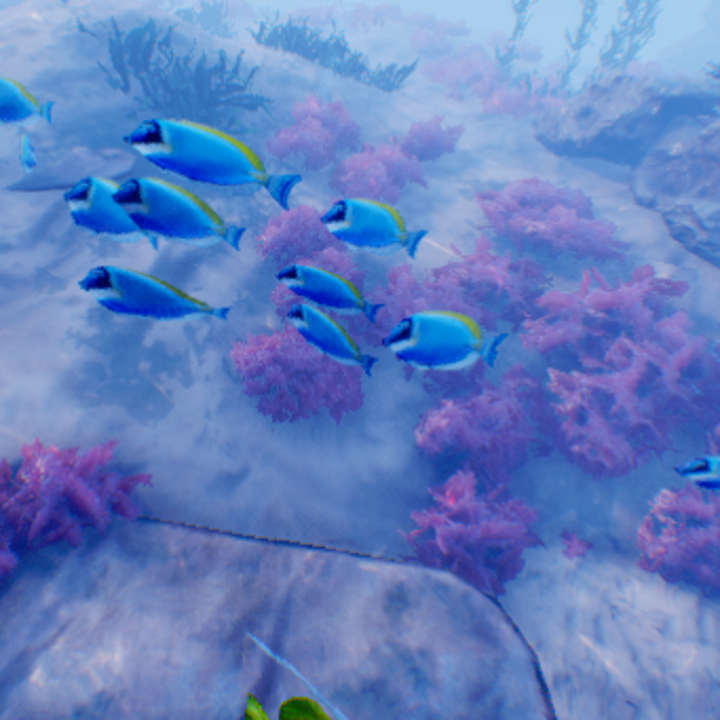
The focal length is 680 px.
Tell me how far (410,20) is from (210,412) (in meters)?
24.1

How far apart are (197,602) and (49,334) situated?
11.6ft

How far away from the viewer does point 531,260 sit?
10162 millimetres

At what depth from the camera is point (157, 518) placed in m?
6.10

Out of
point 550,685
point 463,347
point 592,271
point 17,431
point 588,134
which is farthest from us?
point 588,134

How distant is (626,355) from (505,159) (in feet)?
20.7

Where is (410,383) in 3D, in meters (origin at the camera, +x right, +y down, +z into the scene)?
(0.59, 0.24, 8.92)

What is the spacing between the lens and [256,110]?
452 inches

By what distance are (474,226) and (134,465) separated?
6.94 meters

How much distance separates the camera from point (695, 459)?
15.0 feet

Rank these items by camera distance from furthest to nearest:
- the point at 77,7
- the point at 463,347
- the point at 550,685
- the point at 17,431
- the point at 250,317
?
the point at 77,7 > the point at 250,317 > the point at 550,685 > the point at 17,431 > the point at 463,347

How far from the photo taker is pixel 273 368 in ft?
25.6

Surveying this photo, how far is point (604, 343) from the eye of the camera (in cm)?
948

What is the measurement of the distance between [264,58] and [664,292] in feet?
29.6

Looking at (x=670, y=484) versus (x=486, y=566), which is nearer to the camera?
(x=486, y=566)

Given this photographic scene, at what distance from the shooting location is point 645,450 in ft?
29.3

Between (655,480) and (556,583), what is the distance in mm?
1946

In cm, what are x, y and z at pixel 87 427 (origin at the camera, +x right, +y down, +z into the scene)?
(-281, 67, 677)

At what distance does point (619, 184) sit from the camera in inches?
528

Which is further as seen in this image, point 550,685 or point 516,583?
point 516,583

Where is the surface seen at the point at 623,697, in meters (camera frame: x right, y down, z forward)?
(2.42, 3.12, 7.35)

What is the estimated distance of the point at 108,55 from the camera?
10.5 metres

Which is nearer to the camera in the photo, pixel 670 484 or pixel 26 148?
pixel 26 148
